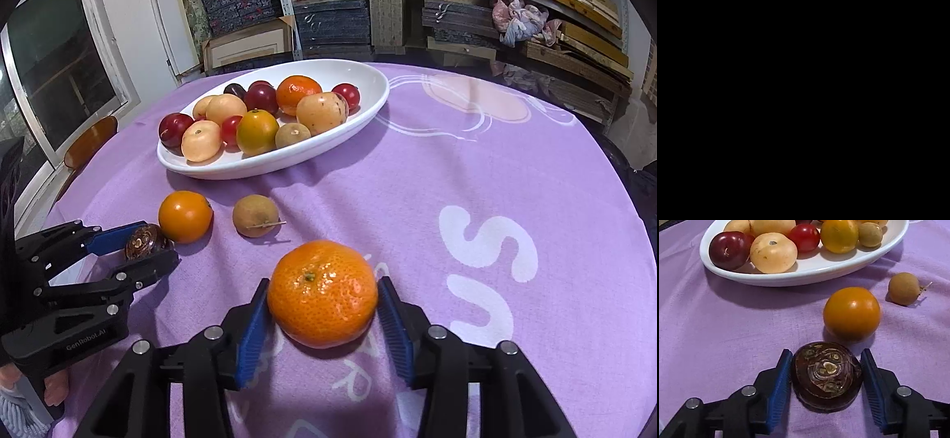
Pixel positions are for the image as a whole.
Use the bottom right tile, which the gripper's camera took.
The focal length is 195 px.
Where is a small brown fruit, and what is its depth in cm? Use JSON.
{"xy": [904, 289], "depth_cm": 14.1}
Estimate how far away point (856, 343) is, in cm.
13.4
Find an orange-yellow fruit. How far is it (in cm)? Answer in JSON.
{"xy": [852, 313], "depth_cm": 11.4}
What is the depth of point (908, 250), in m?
0.201
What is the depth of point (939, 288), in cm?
16.1
